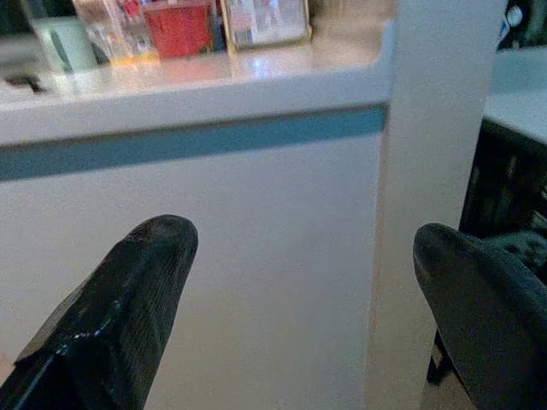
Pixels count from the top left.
Prompt: Checking: how far is the point at (102, 319) from my camera right now (inches)? Just the number.
Response: 2.3

Prompt: Given the point at (479, 120) and the point at (169, 16), return the one farther from the camera.
Response: point at (169, 16)

Prompt: What's the straight distance from the point at (220, 138) over to the point at (393, 25) (inches)? Just the number.
Response: 7.4

Prompt: Quick sanity check: the point at (332, 74) more than 22 in out from the camera? Yes or no?
Response: No

Prompt: How far is the point at (224, 177) from me, looking through this camera (inches)? Just the number.
Response: 14.5

Prompt: Where along the depth axis is the point at (220, 138), counting from the camera (inches)? Just the number.
Response: 13.6

Prompt: Q: distance between the point at (224, 177) and the point at (479, 120) (inches)? Just the number.
Response: 10.5

Prompt: What's the range from the camera to the point at (393, 25) (inches)? Just the number.
Response: 11.7

